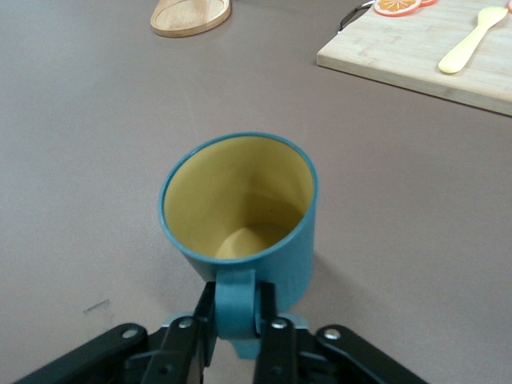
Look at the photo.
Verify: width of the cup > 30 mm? yes
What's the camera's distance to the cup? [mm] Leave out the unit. 211
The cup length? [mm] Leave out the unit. 114
